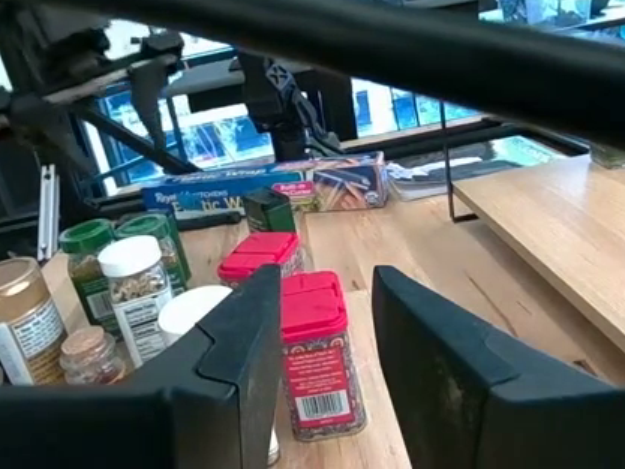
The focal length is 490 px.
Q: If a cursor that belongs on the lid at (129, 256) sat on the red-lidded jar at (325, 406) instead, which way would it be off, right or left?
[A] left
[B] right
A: [B] right
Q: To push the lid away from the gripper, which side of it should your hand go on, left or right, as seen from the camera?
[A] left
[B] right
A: [B] right
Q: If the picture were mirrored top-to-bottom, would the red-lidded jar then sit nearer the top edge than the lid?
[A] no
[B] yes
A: [B] yes
